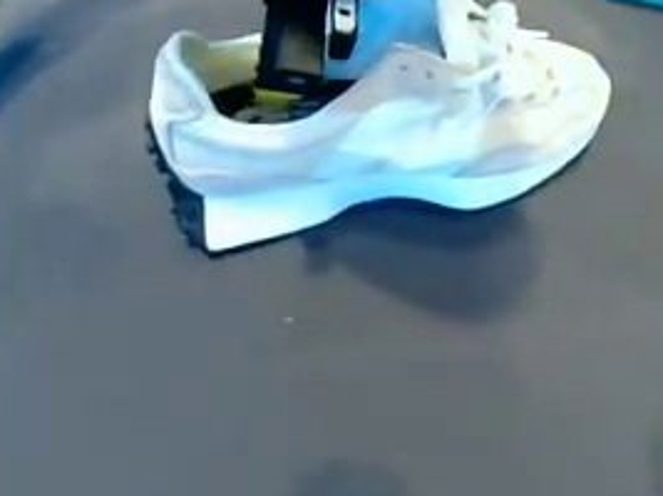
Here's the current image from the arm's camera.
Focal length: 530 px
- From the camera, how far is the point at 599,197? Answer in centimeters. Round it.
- Its depth is about 33cm.
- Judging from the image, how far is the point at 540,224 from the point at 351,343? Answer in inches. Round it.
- roughly 6in
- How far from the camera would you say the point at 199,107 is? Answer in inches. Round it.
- Approximately 10in.
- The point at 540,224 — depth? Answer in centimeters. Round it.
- Looks like 32cm.
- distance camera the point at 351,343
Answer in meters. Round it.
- Somewhere near 0.28m.
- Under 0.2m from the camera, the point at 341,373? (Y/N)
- N
